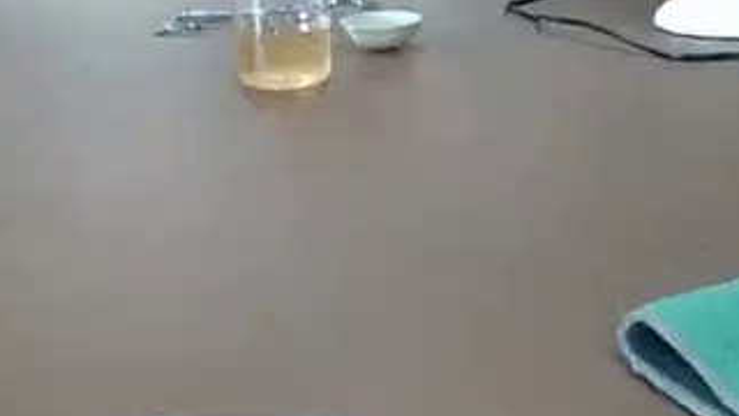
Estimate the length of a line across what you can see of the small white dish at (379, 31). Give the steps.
Actual size ≈ 5.8 cm
Edges: (345, 30), (416, 30)
Size in pixels = 416 − 345 = 71 px
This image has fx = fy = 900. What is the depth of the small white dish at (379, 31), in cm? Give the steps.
Depth = focal length × actual size / size in pixels = 900 × 5.8 / 71 = 73.5 cm
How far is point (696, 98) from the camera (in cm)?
55.0
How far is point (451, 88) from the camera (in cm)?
61.6
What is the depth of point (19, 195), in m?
0.476
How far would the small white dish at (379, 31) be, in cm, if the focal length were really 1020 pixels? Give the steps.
Depth = focal length × actual size / size in pixels = 1020 × 5.8 / 71 = 83.3 cm
